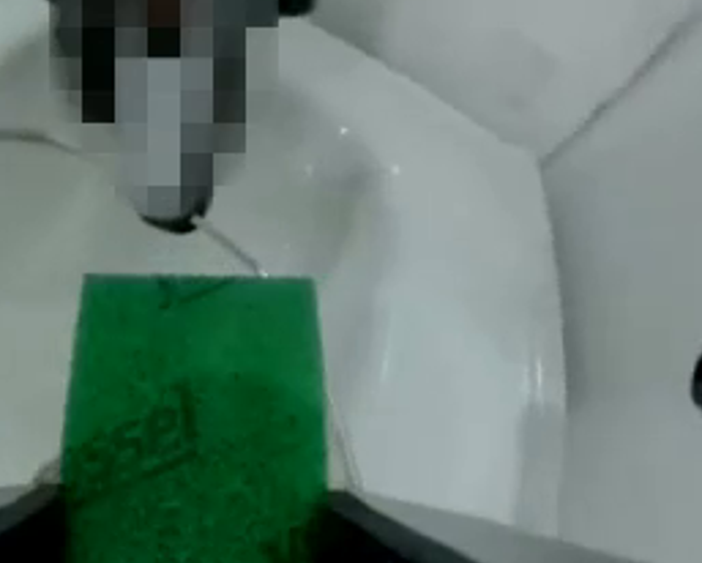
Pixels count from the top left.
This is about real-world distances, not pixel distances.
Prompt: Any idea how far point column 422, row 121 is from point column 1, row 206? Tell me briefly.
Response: Approximately 28.8 cm.

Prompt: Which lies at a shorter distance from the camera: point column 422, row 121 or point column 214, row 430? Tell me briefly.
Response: Should be point column 214, row 430.

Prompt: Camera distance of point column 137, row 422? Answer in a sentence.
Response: Point column 137, row 422 sits about 9.5 cm away.

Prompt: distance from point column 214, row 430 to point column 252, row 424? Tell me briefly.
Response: Roughly 1.0 cm in a straight line.

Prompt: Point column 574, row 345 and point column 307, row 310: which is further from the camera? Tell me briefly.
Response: Point column 574, row 345, I'd say.

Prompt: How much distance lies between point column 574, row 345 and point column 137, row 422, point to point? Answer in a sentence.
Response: The distance is about 27.5 cm.

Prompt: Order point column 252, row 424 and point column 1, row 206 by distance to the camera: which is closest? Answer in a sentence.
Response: Pretty sure it's point column 252, row 424.

